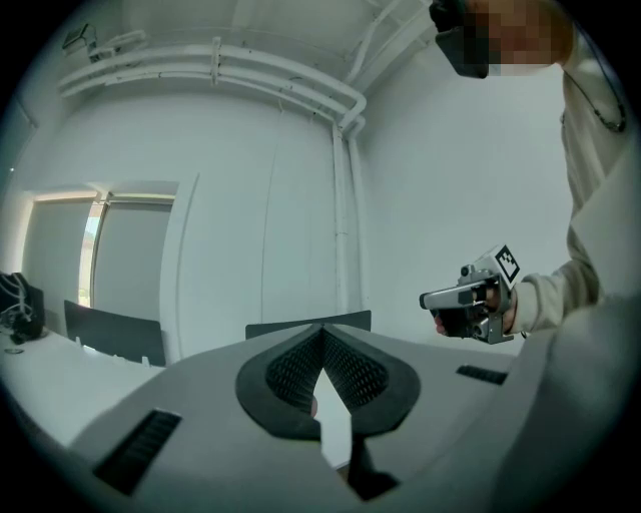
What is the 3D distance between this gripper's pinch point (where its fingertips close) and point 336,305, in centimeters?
103.6

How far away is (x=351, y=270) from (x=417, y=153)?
1110 millimetres

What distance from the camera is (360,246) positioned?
1222mm

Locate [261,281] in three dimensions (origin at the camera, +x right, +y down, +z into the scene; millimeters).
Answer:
(-368, 163, 853)

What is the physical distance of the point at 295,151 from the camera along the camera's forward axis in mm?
1129

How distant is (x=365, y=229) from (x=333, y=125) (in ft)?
4.07

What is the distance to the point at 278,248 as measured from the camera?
93.8cm

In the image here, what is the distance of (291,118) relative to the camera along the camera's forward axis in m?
1.18

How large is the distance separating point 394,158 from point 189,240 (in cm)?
165.1

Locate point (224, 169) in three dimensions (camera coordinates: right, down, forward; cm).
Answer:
(-65.5, -55.8, 81.8)

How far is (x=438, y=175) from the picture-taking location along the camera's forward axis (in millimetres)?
858

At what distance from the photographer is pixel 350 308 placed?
3.470 feet

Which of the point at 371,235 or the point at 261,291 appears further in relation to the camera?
the point at 371,235

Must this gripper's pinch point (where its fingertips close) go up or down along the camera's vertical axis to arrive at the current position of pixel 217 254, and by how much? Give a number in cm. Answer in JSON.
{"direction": "up", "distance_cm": 4.6}

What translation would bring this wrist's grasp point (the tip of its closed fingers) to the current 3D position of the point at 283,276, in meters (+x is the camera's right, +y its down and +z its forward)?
(-0.259, 0.088, 0.818)

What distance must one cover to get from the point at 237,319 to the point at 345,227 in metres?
0.98

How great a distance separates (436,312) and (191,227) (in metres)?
1.08

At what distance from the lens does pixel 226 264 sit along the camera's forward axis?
76.4cm

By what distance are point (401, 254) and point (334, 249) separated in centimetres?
50.9

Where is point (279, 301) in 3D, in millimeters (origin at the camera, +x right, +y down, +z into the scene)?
(-270, 293, 888)

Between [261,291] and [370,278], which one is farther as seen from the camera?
[370,278]

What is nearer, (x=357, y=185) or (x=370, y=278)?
(x=370, y=278)

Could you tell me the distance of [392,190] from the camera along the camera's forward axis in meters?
1.15

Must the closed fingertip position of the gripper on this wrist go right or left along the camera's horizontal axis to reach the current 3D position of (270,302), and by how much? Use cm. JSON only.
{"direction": "left", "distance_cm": 32.6}

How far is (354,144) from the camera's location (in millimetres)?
1427
